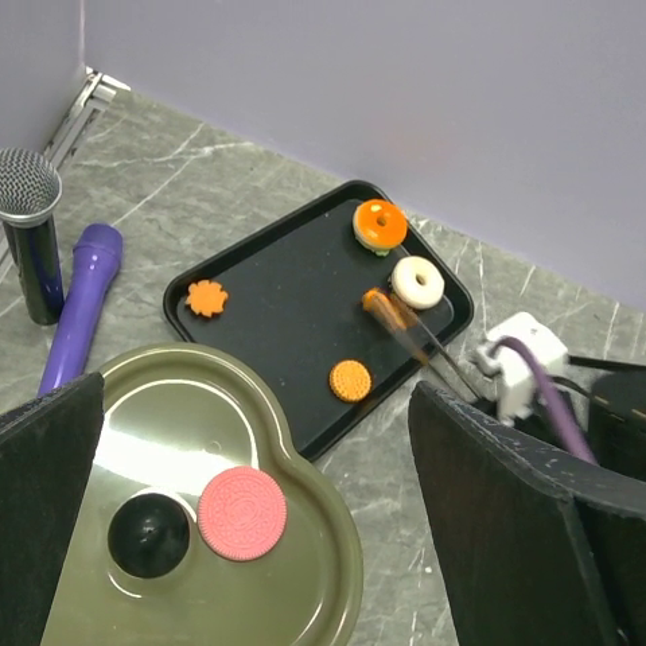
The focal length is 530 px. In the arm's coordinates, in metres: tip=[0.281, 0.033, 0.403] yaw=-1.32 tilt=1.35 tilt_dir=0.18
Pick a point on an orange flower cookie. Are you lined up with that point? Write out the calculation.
Orange flower cookie: at (206, 296)
Where the gripper would land if it went straight down: (182, 474)
Gap right in the picture ~ 0.039 m
Gap up in the picture ~ 0.232 m
Picture right, in the arm's axes = (cos(yaw), sin(yaw)) = (cos(-1.32), sin(-1.32)) = (0.248, -0.969)
Picture up, in the arm's axes = (-sin(yaw), cos(yaw)) = (0.969, 0.248)
Move = gap right * picture right + gap up * picture up = 0.039 * (0.248, -0.969) + 0.232 * (0.969, 0.248) = (0.234, 0.020) m
Target = tip + move = (0.281, 0.033) + (0.234, 0.020) = (0.515, 0.053) m
Length of the move = sqrt(0.234**2 + 0.020**2) = 0.235 m
Lined up (within 0.02 m)? 0.235 >= 0.02, so no
